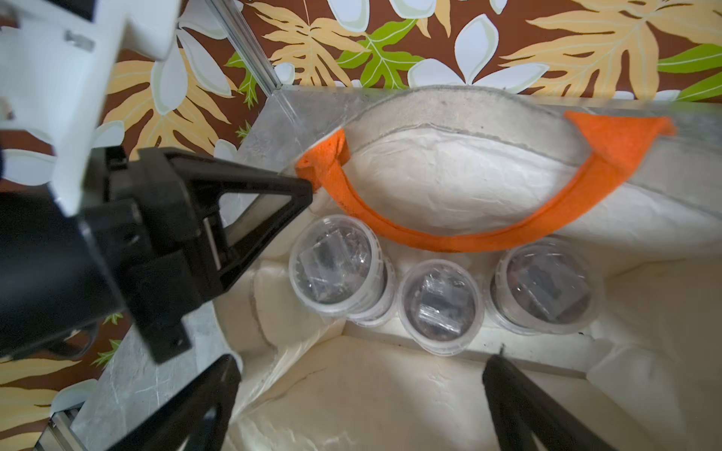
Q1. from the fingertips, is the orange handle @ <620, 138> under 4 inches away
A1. no

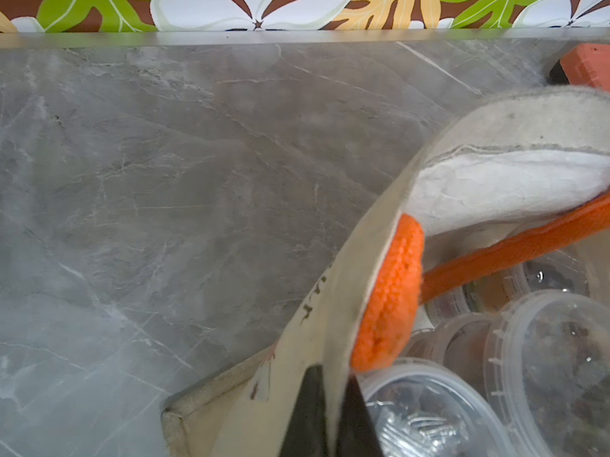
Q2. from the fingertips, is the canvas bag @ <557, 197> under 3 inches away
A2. no

